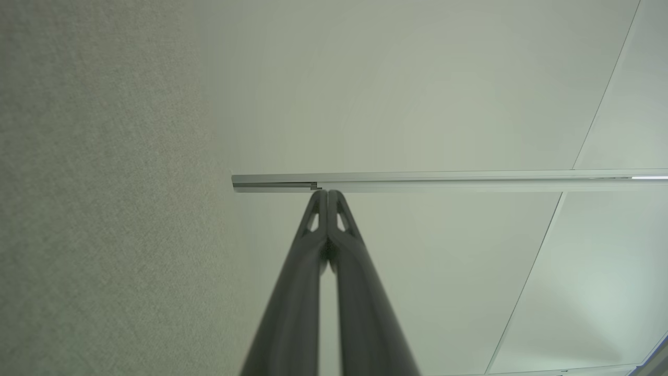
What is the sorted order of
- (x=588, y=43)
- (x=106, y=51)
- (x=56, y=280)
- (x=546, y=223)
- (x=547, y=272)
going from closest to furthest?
(x=56, y=280), (x=106, y=51), (x=588, y=43), (x=546, y=223), (x=547, y=272)

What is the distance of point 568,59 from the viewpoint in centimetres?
59.2

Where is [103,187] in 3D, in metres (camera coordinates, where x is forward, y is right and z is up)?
(0.176, -0.161, -0.005)

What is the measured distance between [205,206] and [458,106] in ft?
2.09

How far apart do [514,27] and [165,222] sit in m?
0.80

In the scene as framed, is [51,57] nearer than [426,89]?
Yes

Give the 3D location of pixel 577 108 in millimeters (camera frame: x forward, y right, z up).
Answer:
(630, 627, 184)

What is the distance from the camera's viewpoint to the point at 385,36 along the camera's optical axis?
595 mm

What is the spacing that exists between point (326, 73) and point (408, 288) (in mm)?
716

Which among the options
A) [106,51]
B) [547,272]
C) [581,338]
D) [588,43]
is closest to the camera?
[106,51]

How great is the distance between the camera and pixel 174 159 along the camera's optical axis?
10.25 inches

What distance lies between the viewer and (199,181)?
1.022 ft

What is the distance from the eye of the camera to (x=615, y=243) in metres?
0.77

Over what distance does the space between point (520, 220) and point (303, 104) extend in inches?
28.01

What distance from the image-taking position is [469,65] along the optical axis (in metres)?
0.62

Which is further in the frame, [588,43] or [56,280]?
[588,43]

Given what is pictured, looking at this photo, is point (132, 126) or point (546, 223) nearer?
point (132, 126)

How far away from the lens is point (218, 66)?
619 mm

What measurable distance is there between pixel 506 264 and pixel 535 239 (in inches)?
4.59

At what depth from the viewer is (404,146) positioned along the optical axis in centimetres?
70.7

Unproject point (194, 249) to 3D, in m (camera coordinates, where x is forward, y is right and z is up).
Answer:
(0.290, -0.156, -0.079)

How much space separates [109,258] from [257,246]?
2.320ft

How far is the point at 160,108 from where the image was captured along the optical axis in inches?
9.59
